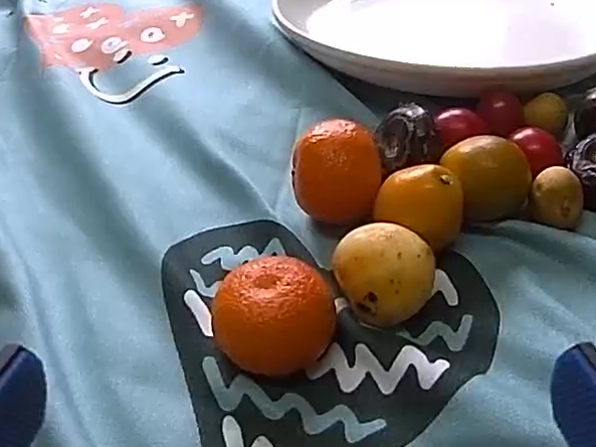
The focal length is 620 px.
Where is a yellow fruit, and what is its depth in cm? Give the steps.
Position in the image: (383, 265)
Opposite edges: (357, 227), (414, 313)
Span in pixels = √((414 - 357)² + (313 - 227)²) = 103 px
Real span ≈ 3.8 cm
Depth = focal length × real span / span in pixels = 620 × 3.8 / 103 = 22.9 cm
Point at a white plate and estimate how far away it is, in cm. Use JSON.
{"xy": [410, 15], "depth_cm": 44.5}
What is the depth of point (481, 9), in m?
0.447
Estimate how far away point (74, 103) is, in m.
0.373
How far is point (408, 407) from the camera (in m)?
0.200
